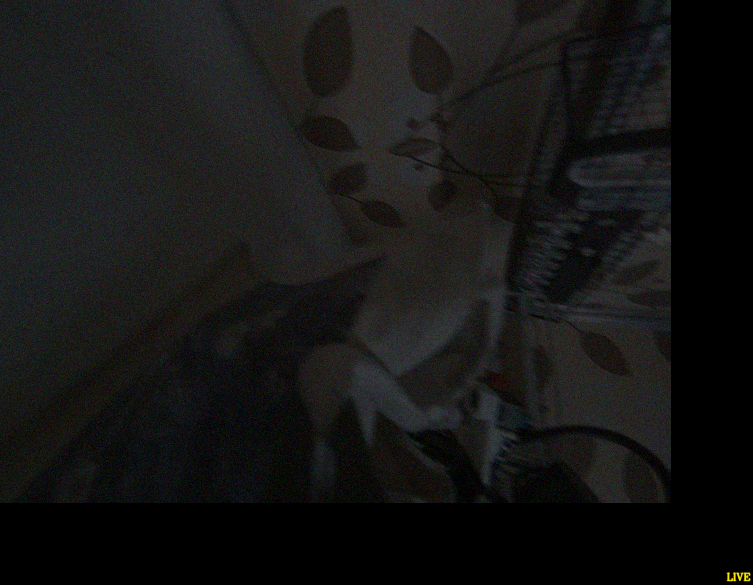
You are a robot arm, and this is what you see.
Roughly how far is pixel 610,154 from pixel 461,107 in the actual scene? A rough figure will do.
approximately 20 cm
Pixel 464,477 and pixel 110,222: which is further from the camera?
pixel 464,477
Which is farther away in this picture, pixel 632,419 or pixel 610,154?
pixel 632,419
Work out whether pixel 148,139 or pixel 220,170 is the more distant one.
pixel 220,170
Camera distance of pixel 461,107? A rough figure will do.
approximately 41 cm
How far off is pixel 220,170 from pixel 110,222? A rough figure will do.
approximately 13 cm
